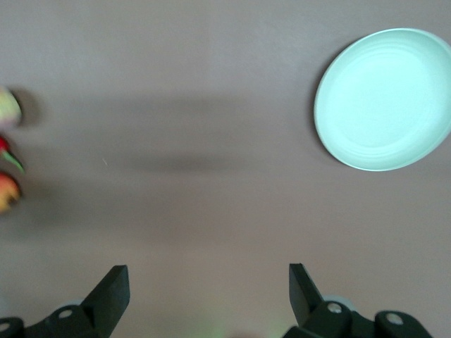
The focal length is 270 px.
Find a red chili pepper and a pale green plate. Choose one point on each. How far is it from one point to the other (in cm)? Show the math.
Red chili pepper: pixel (7, 155), depth ≈ 54.2 cm
Pale green plate: pixel (382, 101), depth ≈ 45.5 cm
Difference in the image plane ≈ 70.9 cm
Depth difference = 54.2 - 45.5 = 8.7 cm
Distance = √(difference in the image plane² + depth difference²) = √(70.9² + 8.7²) = 71.4 cm
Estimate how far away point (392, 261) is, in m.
0.56
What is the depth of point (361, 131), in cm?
47.3
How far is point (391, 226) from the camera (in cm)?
53.0
